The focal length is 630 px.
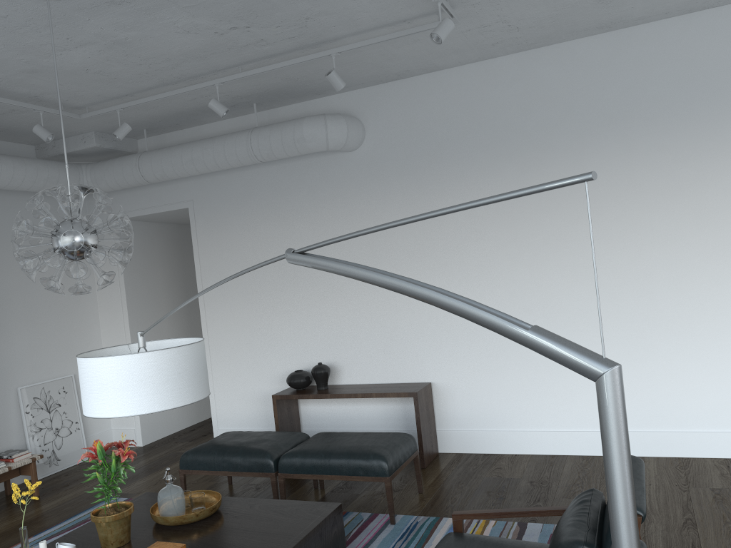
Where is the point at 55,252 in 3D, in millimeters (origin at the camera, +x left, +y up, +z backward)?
(1432, 97, -2923)

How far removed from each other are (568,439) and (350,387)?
186 cm

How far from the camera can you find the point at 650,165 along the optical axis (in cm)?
470

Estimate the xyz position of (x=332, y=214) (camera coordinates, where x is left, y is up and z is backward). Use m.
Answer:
(0.30, 0.54, -5.74)

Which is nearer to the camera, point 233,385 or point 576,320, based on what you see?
point 576,320

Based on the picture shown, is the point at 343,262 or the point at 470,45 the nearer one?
the point at 343,262

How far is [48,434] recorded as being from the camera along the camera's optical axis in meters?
6.12

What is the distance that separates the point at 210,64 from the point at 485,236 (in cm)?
251

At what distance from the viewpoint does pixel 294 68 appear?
4821mm

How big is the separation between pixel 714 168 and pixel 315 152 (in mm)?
3105

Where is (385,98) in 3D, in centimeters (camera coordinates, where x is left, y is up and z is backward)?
(-18, 152, -548)

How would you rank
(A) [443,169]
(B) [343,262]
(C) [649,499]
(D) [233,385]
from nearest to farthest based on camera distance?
1. (B) [343,262]
2. (C) [649,499]
3. (A) [443,169]
4. (D) [233,385]

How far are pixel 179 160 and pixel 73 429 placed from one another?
2.94 m

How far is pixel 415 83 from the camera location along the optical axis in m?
5.37

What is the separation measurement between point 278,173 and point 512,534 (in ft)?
12.2

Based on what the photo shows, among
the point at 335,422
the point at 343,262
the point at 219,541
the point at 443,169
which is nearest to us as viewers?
the point at 343,262

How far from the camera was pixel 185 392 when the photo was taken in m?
2.13

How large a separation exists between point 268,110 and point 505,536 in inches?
165

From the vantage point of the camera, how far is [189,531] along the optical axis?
10.7 feet

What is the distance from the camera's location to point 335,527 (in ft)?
11.0

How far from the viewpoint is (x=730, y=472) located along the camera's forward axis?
4.32m

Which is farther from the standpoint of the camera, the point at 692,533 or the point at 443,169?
the point at 443,169

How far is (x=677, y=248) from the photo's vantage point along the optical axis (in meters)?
4.66
